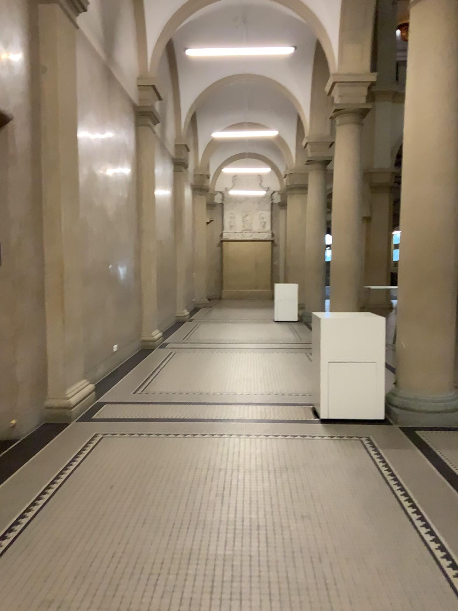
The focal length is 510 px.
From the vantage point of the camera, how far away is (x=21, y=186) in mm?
4309

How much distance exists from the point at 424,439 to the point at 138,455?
7.81ft

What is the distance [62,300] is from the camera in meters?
4.91

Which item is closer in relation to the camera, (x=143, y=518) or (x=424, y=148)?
(x=143, y=518)

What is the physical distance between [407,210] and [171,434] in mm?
2992

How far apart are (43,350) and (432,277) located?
146 inches

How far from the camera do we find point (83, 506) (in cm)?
314

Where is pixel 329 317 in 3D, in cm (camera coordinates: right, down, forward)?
(95, 13, 484)

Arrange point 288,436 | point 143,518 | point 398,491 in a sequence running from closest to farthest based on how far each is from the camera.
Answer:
point 143,518, point 398,491, point 288,436

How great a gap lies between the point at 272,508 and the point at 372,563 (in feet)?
2.39

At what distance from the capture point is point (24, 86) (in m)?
4.28

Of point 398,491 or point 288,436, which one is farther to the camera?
point 288,436

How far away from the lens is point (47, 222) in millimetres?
4887

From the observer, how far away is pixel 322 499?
323cm

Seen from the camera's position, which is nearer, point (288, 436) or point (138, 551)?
point (138, 551)

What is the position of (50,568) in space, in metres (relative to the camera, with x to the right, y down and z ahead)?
(-0.89, 1.31, 2.50)

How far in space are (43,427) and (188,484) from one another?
6.21 ft

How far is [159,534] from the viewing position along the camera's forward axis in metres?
2.81

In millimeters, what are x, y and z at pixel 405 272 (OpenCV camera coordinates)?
(1676, -302, 4840)

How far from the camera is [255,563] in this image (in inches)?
99.8

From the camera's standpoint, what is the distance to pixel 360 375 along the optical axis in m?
4.82

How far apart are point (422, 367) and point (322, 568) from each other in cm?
278

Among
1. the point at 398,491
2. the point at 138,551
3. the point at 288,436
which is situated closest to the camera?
the point at 138,551
